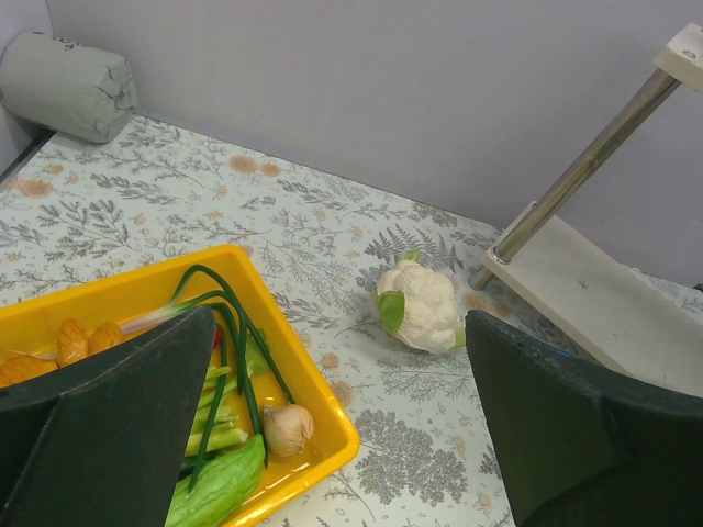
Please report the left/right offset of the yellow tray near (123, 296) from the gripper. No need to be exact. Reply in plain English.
20 cm left, roughly.

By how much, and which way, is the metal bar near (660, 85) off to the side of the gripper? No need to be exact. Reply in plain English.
My estimate is 28 cm right.

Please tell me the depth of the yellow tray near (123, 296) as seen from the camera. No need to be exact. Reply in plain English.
It's about 40 cm away.

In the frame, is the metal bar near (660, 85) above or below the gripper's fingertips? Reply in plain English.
The metal bar near (660, 85) appears above the gripper's fingertips in the frame.

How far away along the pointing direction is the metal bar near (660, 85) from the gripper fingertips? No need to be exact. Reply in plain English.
The metal bar near (660, 85): 29 cm.

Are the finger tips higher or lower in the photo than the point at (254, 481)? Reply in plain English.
The finger tips are higher in the photo.

